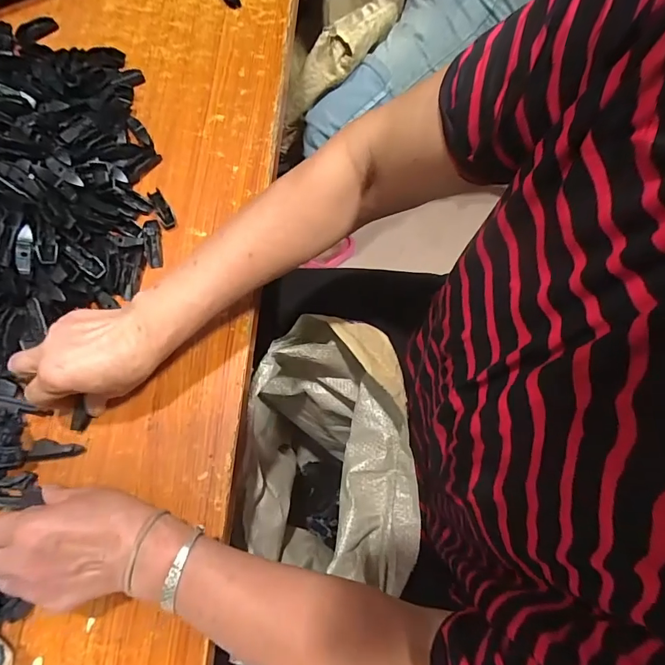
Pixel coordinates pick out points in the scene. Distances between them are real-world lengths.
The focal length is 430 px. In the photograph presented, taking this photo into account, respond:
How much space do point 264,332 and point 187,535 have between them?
0.334 m

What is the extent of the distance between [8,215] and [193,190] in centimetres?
17.8

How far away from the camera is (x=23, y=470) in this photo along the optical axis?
393mm

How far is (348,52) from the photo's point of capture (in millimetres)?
657

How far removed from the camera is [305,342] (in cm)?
52.9

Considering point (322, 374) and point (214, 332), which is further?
point (322, 374)

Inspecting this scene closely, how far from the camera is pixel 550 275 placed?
0.824ft

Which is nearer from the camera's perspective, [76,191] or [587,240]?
[587,240]

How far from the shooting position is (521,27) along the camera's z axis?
22.9 centimetres

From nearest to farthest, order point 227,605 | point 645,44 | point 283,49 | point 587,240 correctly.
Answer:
1. point 645,44
2. point 587,240
3. point 227,605
4. point 283,49

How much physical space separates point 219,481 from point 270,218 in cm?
24.2

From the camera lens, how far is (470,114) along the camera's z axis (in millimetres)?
255

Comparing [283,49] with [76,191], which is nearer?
[76,191]

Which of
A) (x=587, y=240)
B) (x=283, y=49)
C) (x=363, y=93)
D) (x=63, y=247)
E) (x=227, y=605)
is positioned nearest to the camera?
(x=587, y=240)

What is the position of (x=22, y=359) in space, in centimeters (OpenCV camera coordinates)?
(-25.8, 2.3, 35.5)

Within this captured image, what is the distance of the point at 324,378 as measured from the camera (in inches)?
22.66

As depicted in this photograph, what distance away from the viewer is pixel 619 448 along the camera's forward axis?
21.8 centimetres

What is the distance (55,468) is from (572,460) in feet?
1.411

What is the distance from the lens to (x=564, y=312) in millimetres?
245

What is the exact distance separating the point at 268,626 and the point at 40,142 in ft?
1.650

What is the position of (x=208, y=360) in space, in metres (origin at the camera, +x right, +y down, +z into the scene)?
(-0.125, 0.028, 0.431)

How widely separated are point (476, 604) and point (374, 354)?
26.2 cm

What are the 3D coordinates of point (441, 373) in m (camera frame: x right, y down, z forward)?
(0.091, 0.034, 0.358)
